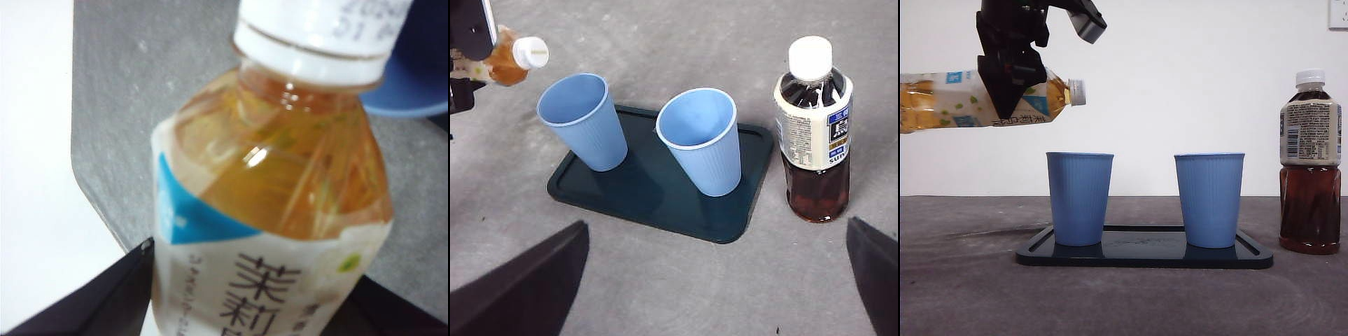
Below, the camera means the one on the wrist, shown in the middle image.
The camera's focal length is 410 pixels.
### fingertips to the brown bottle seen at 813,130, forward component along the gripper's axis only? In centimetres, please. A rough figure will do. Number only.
19

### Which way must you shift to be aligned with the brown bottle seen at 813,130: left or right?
right

